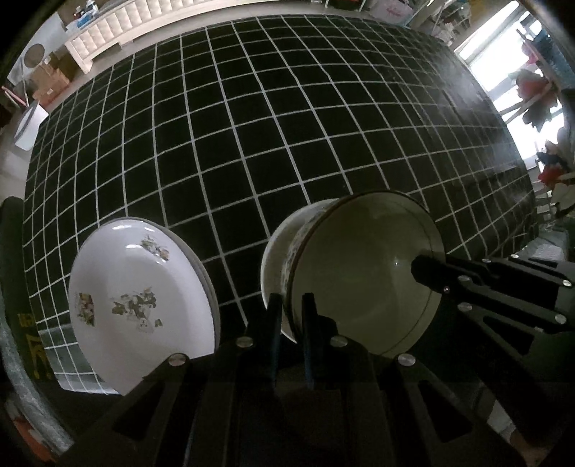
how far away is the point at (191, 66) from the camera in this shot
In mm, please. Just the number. 238
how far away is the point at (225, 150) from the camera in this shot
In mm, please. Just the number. 231
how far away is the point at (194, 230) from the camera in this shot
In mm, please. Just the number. 219
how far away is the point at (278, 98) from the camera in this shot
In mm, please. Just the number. 245
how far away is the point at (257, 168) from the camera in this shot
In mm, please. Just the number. 233
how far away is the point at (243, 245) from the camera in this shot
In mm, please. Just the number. 223
